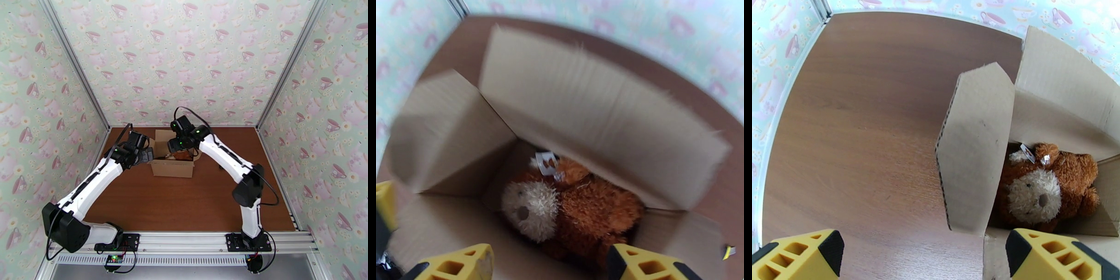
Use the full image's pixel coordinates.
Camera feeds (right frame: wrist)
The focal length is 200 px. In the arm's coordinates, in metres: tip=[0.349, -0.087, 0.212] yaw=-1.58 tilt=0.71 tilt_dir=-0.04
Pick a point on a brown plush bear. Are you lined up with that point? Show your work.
Brown plush bear: at (1046, 188)
Where the gripper would land if lowered straight down: (922, 207)
Offset right in the image: about 0.156 m
Offset up in the image: about 0.020 m
Image right, in the arm's axes = (cos(yaw), sin(yaw)) = (cos(-1.58), sin(-1.58)) = (-0.009, -1.000)
Image up, in the arm's axes = (-sin(yaw), cos(yaw)) = (1.000, -0.009)
Move = offset right * image right + offset up * image up = 0.156 * (-0.009, -1.000) + 0.020 * (1.000, -0.009) = (0.019, -0.156) m
Target = tip + move = (0.349, -0.087) + (0.019, -0.156) = (0.368, -0.243) m
Length of the move = sqrt(0.019^2 + (-0.156)^2) = 0.157 m
Lined up (within 0.02 m)? 0.157 >= 0.02, so no
